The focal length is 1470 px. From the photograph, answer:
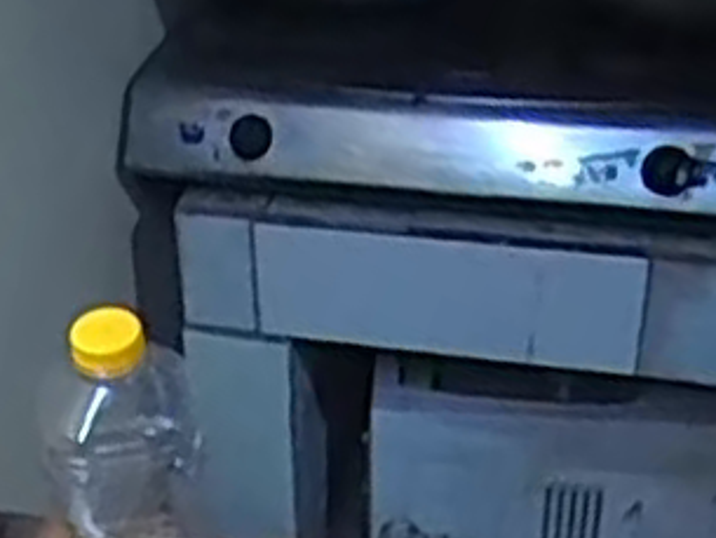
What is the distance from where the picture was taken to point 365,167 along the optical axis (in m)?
1.564

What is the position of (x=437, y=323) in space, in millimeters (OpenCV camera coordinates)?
(85, 59, 1608)

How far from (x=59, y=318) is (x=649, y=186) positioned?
0.639 m

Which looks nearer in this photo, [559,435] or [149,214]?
[149,214]

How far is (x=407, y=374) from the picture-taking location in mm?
1752

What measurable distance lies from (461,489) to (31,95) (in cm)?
73.0

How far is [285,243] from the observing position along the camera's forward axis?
1.598m

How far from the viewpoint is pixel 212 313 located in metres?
1.646

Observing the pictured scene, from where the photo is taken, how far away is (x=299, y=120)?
154.9cm

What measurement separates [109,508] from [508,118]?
0.945 metres

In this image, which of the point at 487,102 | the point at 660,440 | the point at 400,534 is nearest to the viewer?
the point at 400,534

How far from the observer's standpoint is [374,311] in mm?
1623

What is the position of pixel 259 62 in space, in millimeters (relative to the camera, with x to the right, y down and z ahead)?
(-114, -237, 1698)

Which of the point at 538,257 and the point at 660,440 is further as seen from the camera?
the point at 660,440

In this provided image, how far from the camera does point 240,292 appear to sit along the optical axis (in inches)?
64.22

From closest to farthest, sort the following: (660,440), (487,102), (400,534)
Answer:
(400,534) → (487,102) → (660,440)

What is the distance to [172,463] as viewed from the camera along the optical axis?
669mm

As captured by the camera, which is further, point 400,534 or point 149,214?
point 149,214

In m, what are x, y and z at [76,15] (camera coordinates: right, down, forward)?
(-0.304, -0.274, 1.580)

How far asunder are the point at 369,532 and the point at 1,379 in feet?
1.762

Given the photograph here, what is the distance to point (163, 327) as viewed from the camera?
165.9 cm

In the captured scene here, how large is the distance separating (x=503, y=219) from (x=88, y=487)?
3.108 ft

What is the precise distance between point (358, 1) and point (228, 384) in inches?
17.37
